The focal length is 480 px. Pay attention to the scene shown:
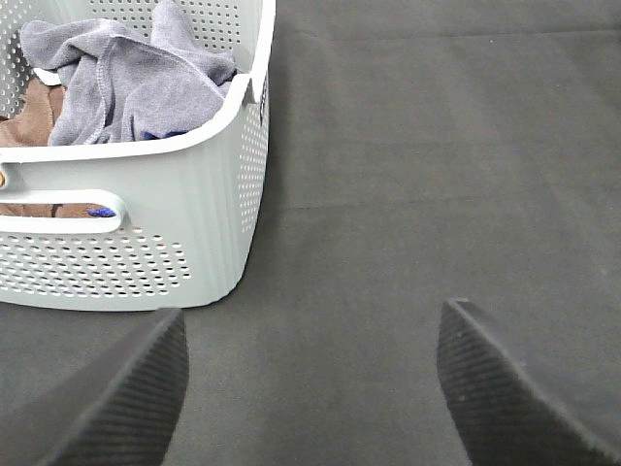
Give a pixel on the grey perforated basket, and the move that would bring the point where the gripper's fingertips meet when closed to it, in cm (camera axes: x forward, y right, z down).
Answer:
(194,209), offset (17.9, -7.1, -3.3)

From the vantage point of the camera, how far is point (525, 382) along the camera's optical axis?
0.266 feet

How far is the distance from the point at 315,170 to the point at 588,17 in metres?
0.547

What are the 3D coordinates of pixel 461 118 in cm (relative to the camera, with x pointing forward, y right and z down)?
(57.4, 18.3, -11.1)

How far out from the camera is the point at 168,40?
19.45 inches

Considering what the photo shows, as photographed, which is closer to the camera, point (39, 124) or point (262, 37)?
point (262, 37)

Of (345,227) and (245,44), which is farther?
(245,44)

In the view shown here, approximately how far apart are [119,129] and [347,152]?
236 mm

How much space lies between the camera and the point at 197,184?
0.284 meters

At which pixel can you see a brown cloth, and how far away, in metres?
[23,122], 0.448 metres

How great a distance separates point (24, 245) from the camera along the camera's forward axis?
0.312 metres

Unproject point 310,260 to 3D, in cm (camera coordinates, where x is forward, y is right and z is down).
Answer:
(43.6, 0.2, 4.4)

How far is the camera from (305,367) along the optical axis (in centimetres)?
37.1

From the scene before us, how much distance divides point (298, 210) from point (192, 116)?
0.439 feet

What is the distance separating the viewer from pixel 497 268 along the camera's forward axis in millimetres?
434

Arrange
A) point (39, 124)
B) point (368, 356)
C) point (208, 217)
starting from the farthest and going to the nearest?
point (39, 124), point (368, 356), point (208, 217)

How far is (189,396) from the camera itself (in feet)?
1.166

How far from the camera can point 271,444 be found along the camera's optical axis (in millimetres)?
335

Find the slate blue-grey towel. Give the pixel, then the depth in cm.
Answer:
(126, 83), 44.5 cm

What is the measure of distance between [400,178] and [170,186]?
29.1 cm
